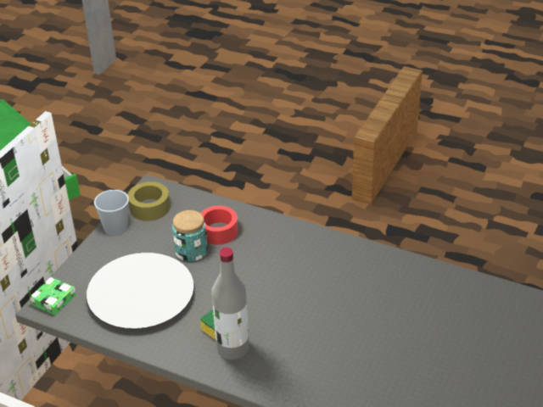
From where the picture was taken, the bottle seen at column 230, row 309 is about 7.1 ft away.
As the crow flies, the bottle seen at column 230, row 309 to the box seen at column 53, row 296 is 1.6 ft.
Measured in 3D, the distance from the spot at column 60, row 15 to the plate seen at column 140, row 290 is 9.7 ft.
